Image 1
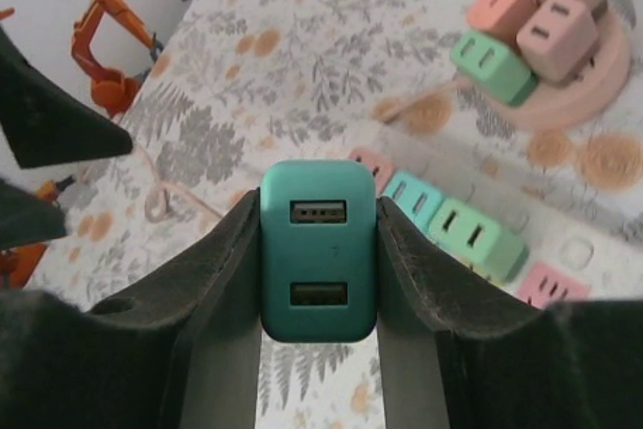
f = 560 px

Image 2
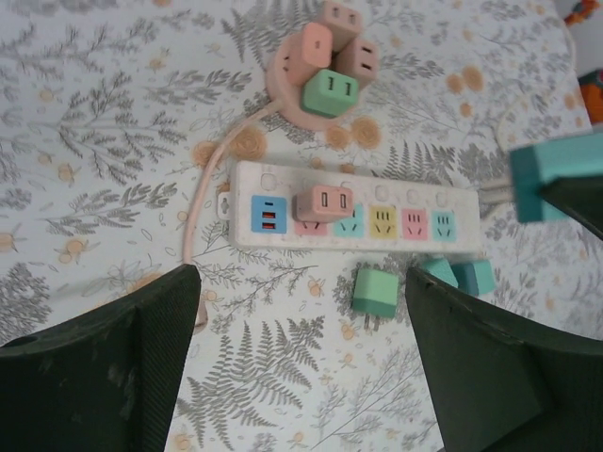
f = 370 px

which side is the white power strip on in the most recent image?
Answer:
Right.
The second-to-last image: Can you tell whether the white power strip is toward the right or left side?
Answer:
Right.
